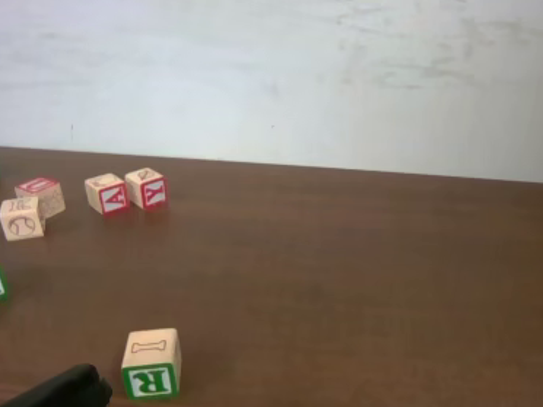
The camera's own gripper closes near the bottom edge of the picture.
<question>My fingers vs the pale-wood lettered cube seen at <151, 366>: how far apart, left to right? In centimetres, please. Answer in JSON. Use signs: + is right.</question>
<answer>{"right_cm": -10.7}</answer>
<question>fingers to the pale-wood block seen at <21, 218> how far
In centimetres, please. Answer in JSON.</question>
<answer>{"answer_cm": 44.0}</answer>
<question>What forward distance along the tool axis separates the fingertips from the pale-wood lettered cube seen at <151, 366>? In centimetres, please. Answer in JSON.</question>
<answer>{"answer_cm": 14.5}</answer>
